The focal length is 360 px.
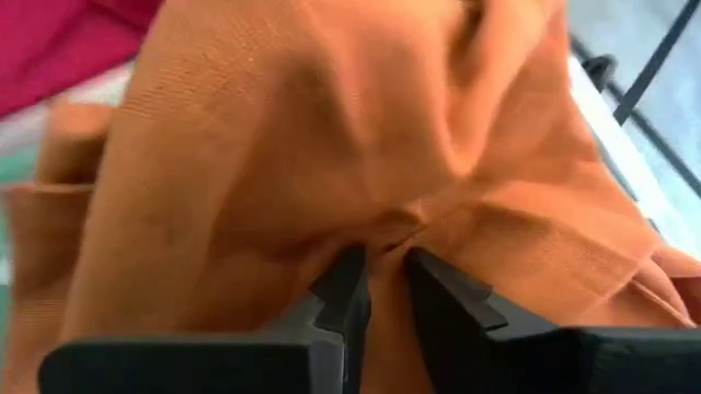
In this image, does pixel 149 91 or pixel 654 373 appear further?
pixel 149 91

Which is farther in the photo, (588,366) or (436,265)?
(436,265)

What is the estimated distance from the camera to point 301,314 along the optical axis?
6.4 cm

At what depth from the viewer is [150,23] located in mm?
209

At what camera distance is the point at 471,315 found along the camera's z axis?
64 mm

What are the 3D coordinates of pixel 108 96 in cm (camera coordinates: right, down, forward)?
(-13.5, -5.6, 19.4)

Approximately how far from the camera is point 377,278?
0.336 feet

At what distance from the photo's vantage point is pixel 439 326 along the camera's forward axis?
0.248ft

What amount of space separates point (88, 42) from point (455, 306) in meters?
0.24

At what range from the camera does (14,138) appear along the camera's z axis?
178mm

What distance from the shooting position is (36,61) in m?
0.19

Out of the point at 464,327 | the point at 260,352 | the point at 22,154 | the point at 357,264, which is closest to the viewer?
the point at 260,352

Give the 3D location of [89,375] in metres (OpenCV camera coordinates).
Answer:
(-0.027, 0.018, 0.036)

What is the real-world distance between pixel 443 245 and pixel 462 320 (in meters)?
0.04

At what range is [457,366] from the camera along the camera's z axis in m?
0.07

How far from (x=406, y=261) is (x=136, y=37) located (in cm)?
20.9

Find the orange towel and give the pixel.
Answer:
[330,131]
